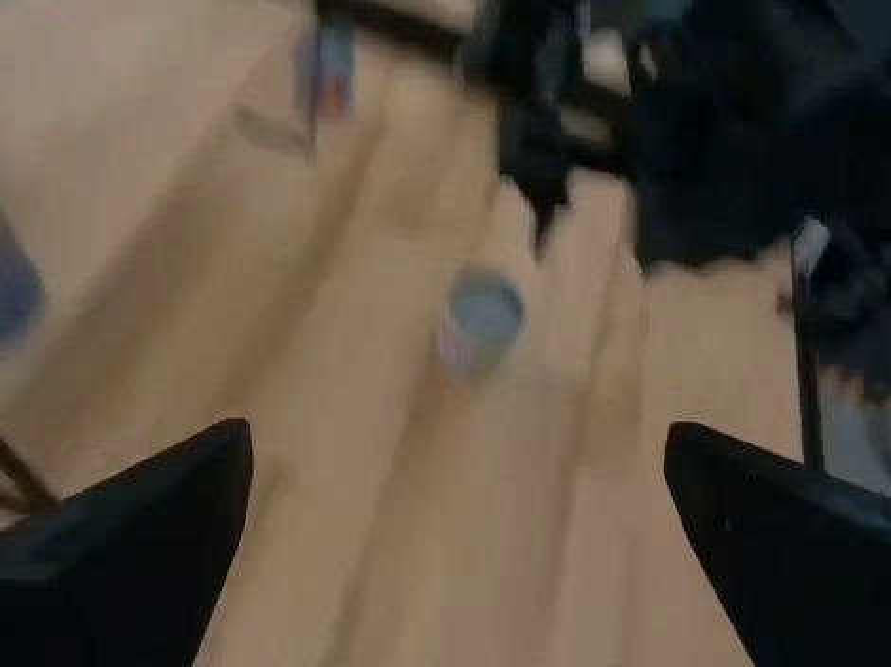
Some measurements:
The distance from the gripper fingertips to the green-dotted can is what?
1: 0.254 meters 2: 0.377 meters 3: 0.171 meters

2

